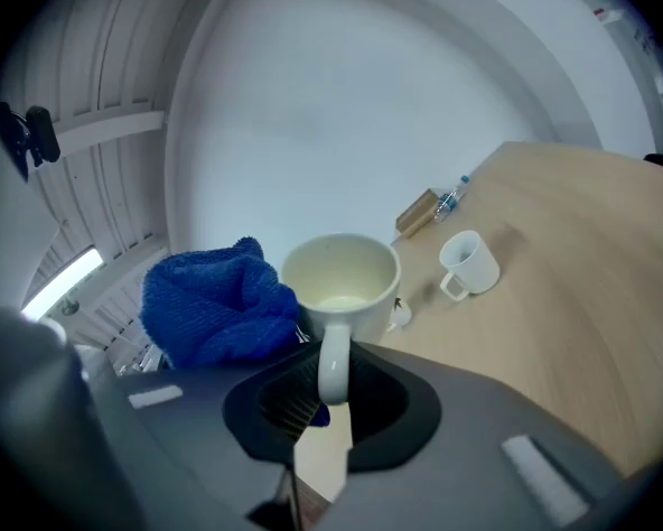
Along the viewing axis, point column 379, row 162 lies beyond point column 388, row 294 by 58 cm.
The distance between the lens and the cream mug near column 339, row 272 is 14 cm.
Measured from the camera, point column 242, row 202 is 107 cm away.
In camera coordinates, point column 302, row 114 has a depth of 65 cm.
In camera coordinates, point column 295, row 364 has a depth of 7 cm.
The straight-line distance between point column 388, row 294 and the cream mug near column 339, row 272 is 5 cm.
